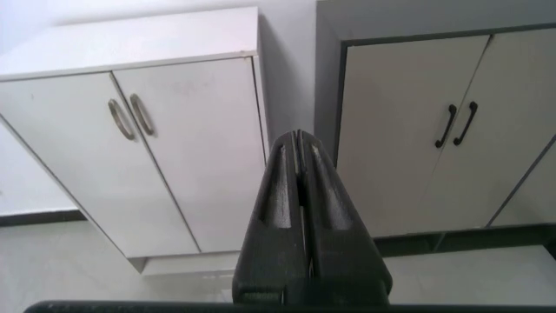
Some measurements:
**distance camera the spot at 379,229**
105cm

